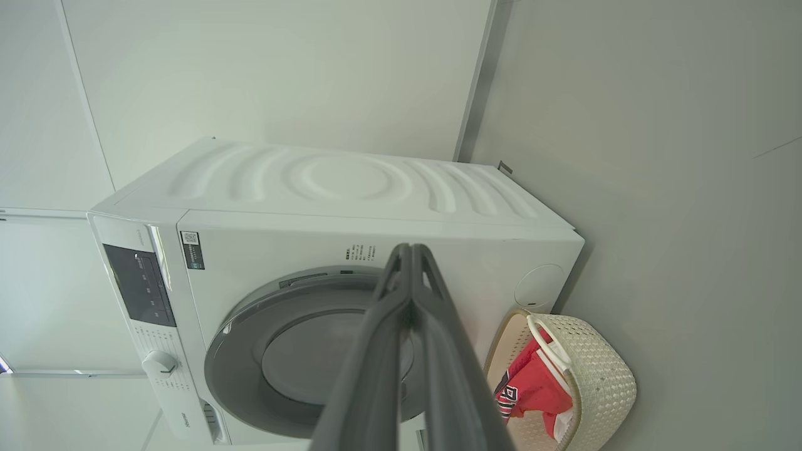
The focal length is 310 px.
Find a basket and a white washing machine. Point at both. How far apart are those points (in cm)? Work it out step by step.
Basket: at (597, 373), depth: about 42.3 cm
White washing machine: at (249, 235), depth: about 40.3 cm
Difference across the image: about 51.1 cm
Depth difference = 42.3 - 40.3 = 2.0 cm
Distance = sqrt(difference across the image^2 + depth difference^2) = sqrt(51.1^2 + 2.0^2) = 51.1 cm
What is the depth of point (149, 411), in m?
1.09
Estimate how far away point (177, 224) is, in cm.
37.3
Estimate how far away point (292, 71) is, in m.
0.81
